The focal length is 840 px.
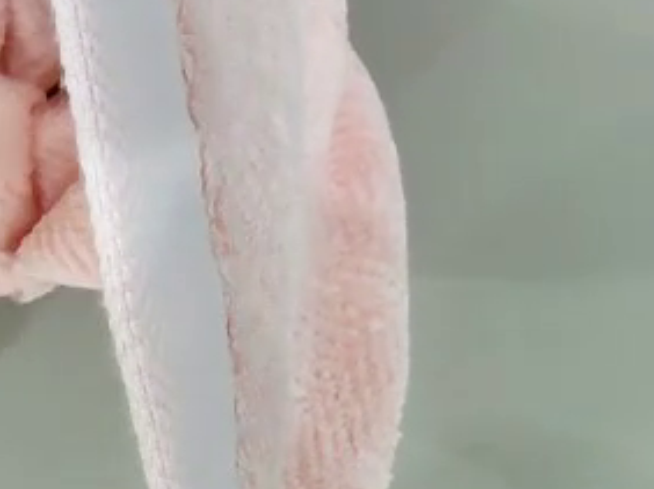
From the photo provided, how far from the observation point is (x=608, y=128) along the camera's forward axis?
462 mm

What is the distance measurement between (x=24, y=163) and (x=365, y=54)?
0.640 feet

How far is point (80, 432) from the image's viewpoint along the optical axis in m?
0.508

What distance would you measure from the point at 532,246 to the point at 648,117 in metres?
0.103

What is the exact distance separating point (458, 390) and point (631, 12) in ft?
0.800

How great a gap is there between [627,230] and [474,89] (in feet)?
0.390

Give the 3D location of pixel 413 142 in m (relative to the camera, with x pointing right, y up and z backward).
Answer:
(0.049, 0.058, -0.471)

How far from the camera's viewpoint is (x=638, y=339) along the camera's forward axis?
477 millimetres

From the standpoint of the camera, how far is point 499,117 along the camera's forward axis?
0.466 metres

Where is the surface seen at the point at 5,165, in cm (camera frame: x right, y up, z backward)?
(-15.4, 4.2, -38.7)

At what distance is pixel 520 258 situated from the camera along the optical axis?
0.476m

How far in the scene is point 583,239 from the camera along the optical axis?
472mm

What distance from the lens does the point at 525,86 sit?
1.518 feet

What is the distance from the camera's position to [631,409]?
1.583ft
